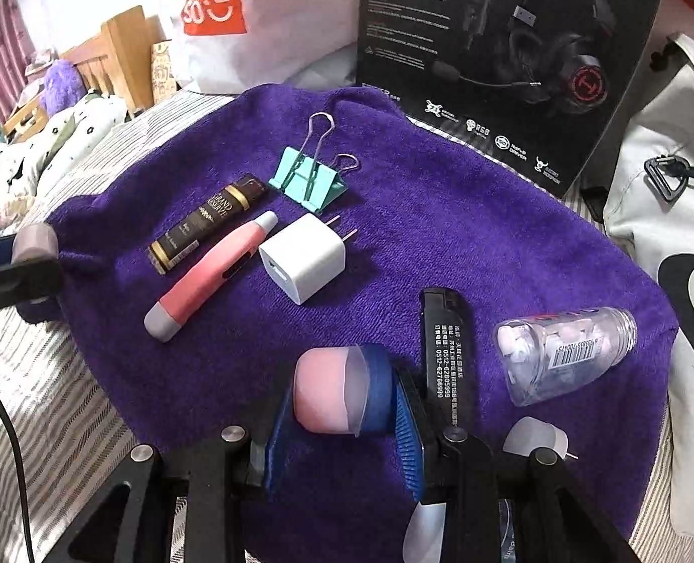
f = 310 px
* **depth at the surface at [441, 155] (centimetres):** 16.4
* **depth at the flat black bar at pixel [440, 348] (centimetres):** 12.1
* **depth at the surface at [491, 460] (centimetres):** 6.3
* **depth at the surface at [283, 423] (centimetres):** 8.6
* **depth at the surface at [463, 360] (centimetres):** 11.8
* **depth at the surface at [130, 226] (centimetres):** 15.6
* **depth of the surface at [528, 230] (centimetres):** 15.4
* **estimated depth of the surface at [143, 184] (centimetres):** 15.8
